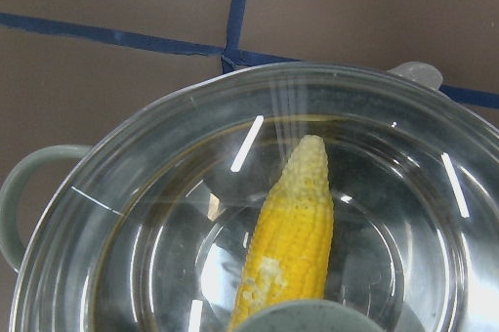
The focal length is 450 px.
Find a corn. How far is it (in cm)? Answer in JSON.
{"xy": [286, 263], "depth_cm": 23.8}
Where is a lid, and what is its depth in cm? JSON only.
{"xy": [456, 248], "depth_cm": 25.1}
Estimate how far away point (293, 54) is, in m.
0.313
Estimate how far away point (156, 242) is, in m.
0.256
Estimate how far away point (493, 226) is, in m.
0.211
